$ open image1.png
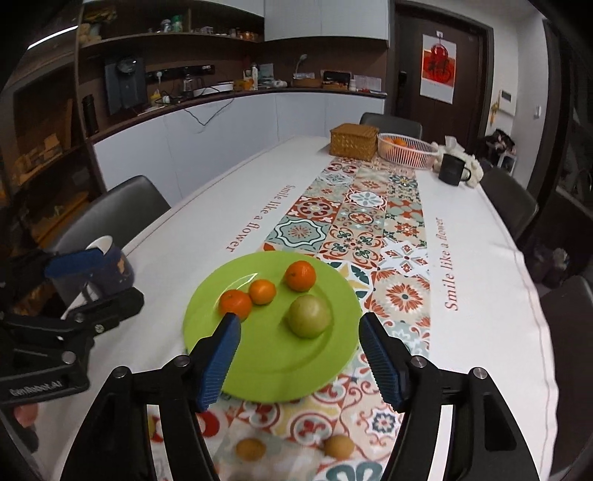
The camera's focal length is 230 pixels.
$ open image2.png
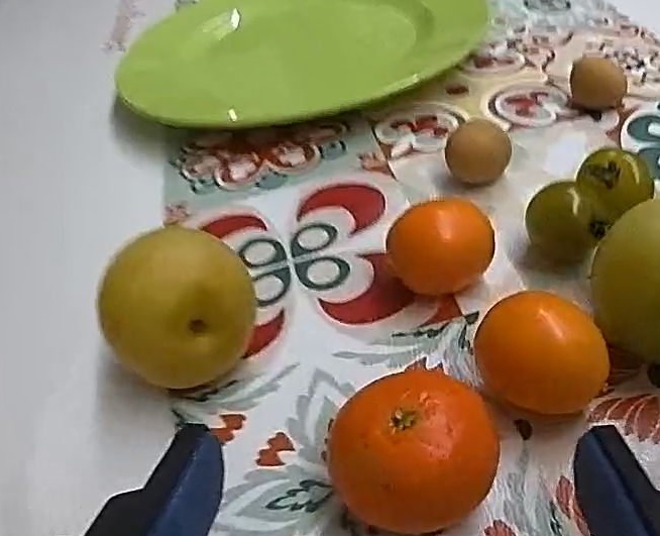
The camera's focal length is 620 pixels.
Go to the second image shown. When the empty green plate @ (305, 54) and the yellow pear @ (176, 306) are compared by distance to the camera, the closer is the yellow pear.
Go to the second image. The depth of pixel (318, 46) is 35 centimeters.
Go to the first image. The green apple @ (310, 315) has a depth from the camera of 24 centimeters.
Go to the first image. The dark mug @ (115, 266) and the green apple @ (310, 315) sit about 31 centimeters from each other.
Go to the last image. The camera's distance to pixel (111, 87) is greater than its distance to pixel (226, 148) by 8 centimeters.
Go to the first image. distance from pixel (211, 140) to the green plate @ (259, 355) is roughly 127 centimeters
